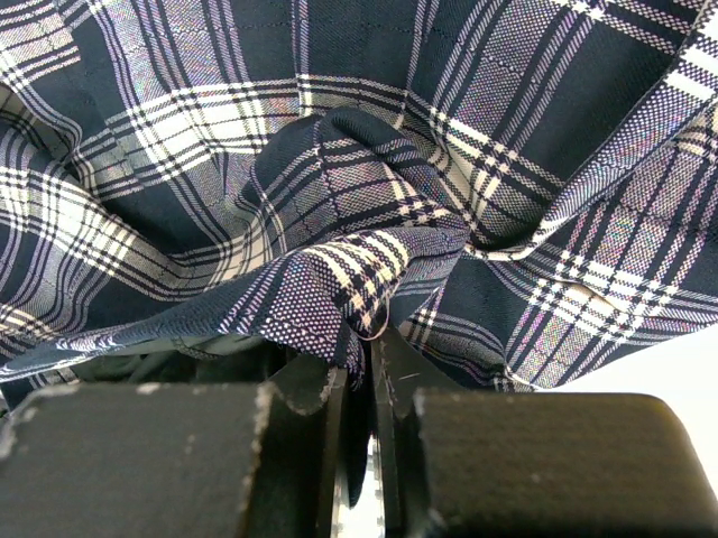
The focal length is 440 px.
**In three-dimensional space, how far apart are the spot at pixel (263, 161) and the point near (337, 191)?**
Approximately 46 mm.

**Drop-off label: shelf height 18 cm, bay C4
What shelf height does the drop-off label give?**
The label gives a shelf height of 18 cm.

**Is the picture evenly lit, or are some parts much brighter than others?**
It is uneven, with the surface at the lower right washed out to white while the gripper and some folds are very dark.

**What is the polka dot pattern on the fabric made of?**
The fabric doesn't have polka dots; it has a plaid pattern of dark navy, white and pinkish-purple.

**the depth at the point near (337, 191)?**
Approximately 179 mm.

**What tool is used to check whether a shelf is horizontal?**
A spirit level.

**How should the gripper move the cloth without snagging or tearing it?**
Keep a firm pinch and lift slowly.

